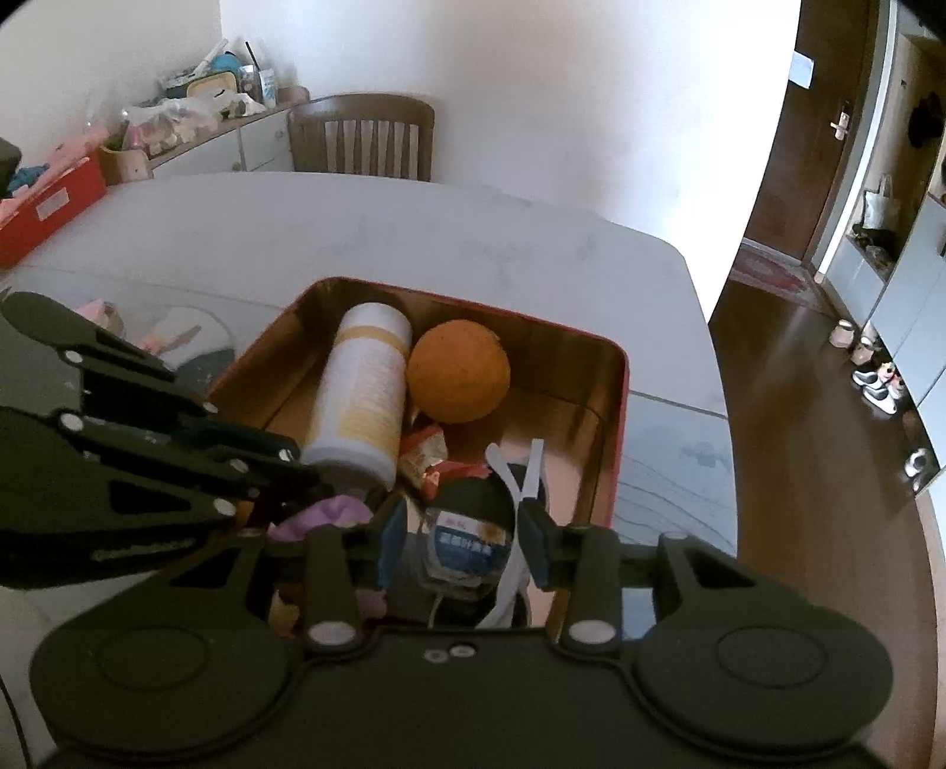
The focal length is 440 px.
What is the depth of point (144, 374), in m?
0.139
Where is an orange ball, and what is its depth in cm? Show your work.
Location: (458, 367)
Opposite edges: (409, 388), (506, 356)
Size in pixels = √((506 − 409)² + (388 − 356)²) = 102 px
Physical size ≈ 5.1 cm
Distance from the camera = focal length × physical size ÷ size in pixels = 440 × 5.1 ÷ 102 = 22.0 cm
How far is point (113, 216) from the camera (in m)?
0.516
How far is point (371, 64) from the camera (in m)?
0.914
